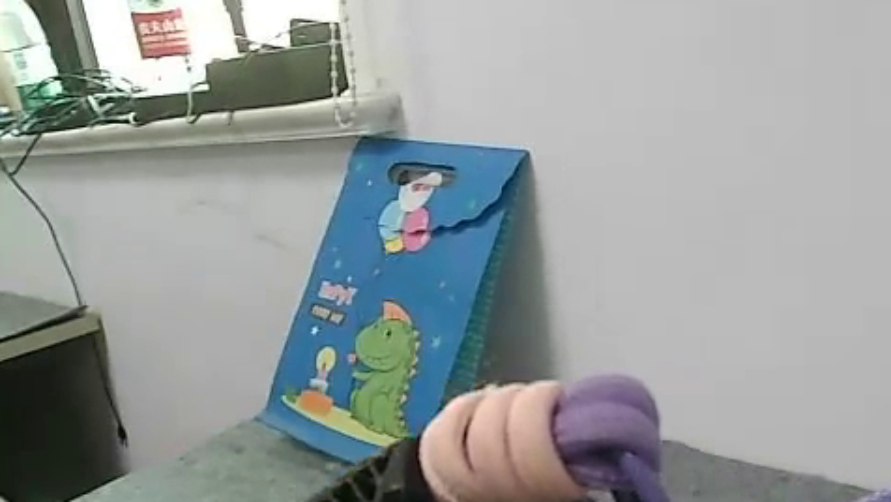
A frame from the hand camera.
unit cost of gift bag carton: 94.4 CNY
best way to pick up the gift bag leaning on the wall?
Grip it gently by the cut-out handle at the top and lift slowly so it doesn't crease or tear.
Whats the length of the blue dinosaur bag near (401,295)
Around 0.262 meters.
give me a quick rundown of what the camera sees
A gift bag with a cartoon on its front leans against a pale wall on a greyish surface. A coiled, rope-like object pokes in at the bottom of the frame. There's a window sill with tangled cables and a bottle at the upper left.
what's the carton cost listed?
The listed carton cost is 94.4 CNY.
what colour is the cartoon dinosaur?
The dinosaur is green.
